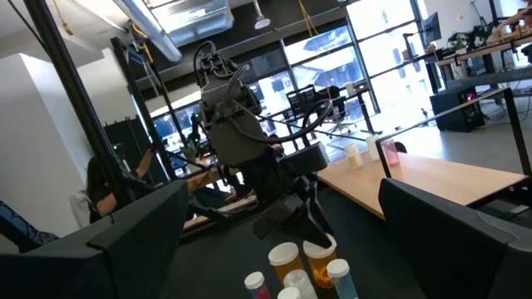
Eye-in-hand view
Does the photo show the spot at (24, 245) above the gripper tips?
No.
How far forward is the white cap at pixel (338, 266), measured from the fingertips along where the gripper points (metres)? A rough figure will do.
Around 0.16 m forward.
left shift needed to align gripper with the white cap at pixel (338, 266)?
no
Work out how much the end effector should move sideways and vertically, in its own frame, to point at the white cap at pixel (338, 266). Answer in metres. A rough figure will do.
Move the gripper 0.08 m right and 0.19 m down.
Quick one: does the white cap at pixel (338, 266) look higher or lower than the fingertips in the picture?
The white cap at pixel (338, 266) is lower in the picture.
